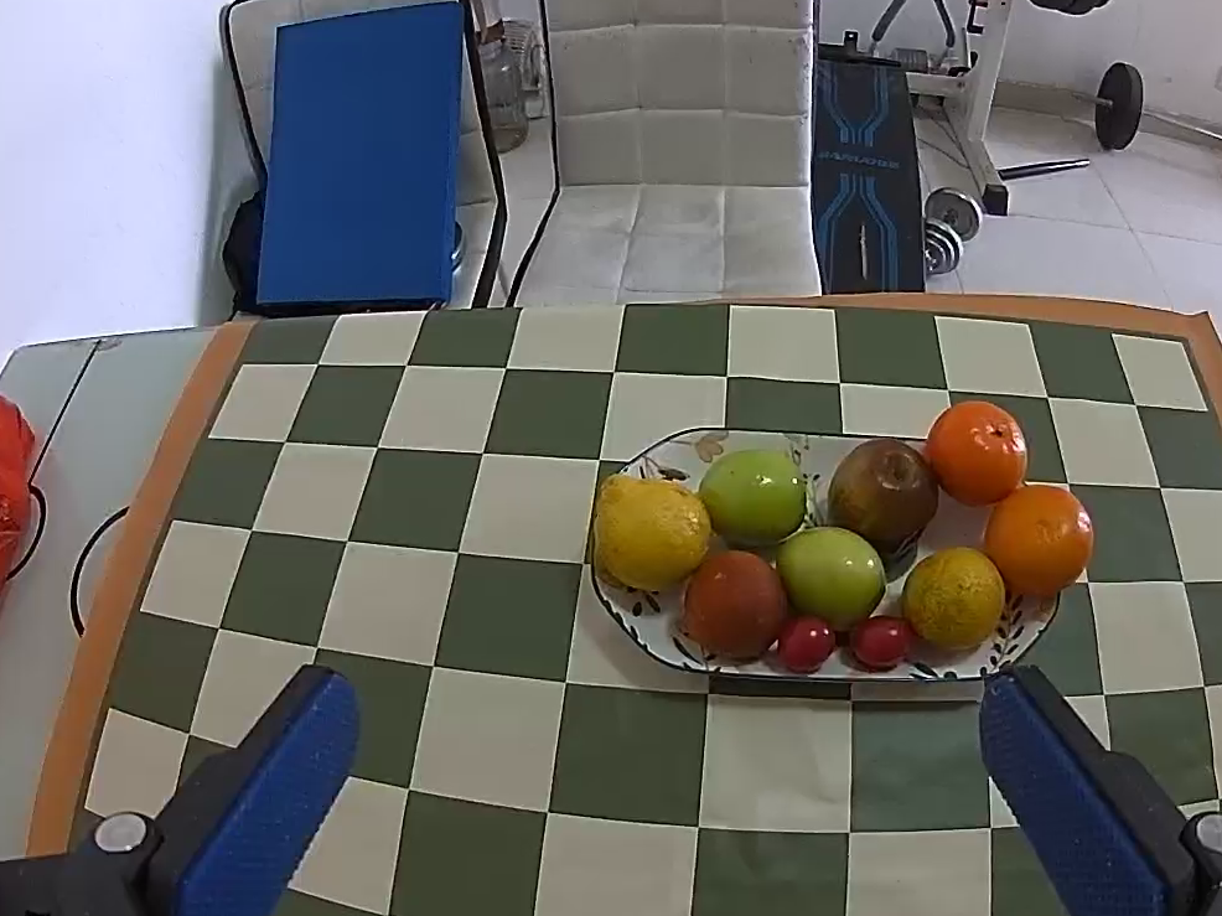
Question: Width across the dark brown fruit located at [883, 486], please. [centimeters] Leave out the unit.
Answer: 5.9

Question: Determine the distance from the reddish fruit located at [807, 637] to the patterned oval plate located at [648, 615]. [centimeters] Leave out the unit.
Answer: 9.1

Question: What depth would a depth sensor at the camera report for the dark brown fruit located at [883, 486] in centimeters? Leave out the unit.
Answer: 40.3

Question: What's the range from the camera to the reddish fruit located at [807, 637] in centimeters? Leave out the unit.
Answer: 37.5

